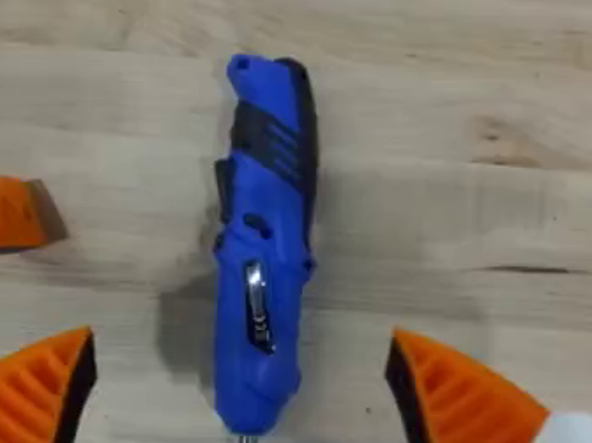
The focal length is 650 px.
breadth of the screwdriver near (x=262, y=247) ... 5.4 centimetres.
